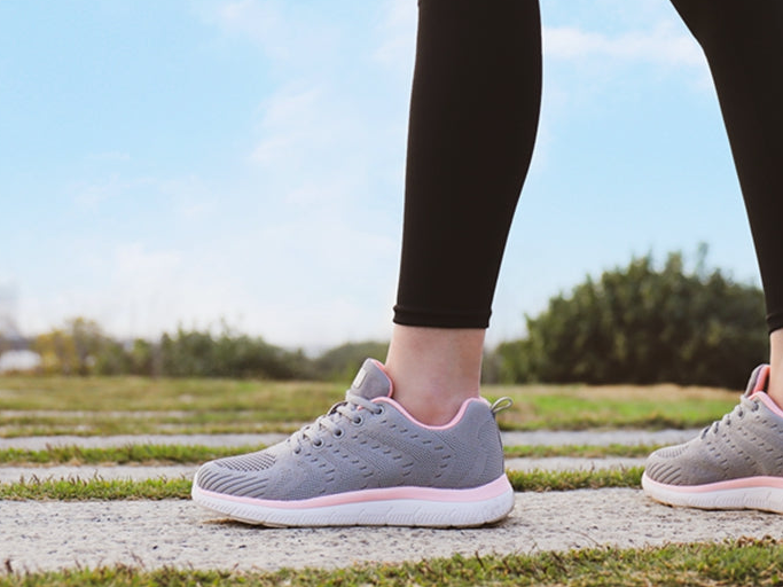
Measure how far the sneaker's white sole at 373,507 and the gray sneaker at 369,469 are from each other. Reply in plain English.
Answer:
The segment joining the sneaker's white sole at 373,507 and the gray sneaker at 369,469 has a length of 3.2 centimeters.
How long is the pink sole trim at 377,497 in actual size? Reply in plain English.
Answer:
Tip to tip, the pink sole trim at 377,497 measures about 26.1 centimeters.
longest dimension the gray sneaker at 369,469
Reply in plain English.
Answer:
The estimate for the length of the gray sneaker at 369,469 is 25.9 centimeters.
